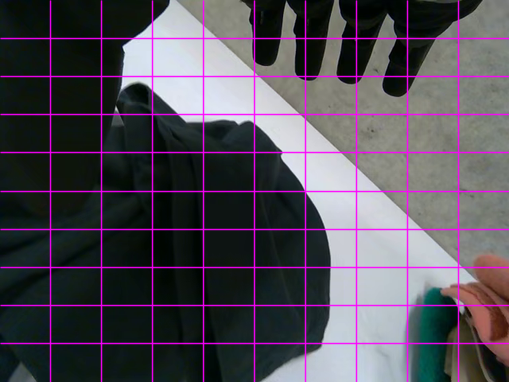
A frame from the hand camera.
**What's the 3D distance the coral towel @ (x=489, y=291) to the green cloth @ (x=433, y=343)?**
8 centimetres.

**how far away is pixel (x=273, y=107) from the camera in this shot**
64 centimetres.

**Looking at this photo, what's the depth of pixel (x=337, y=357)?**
30 centimetres.

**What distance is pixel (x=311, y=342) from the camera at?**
27 centimetres.

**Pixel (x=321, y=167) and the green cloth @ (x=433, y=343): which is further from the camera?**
Pixel (x=321, y=167).

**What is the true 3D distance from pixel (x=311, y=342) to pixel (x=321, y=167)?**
35 centimetres.

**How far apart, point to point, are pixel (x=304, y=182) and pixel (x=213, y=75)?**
27 centimetres.

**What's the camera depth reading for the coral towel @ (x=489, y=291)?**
30 centimetres.

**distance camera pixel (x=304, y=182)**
49 centimetres.

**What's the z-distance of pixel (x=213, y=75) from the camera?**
59 centimetres.

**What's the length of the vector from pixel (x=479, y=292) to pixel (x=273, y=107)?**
46 centimetres.

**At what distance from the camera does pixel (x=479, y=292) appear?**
30 centimetres.

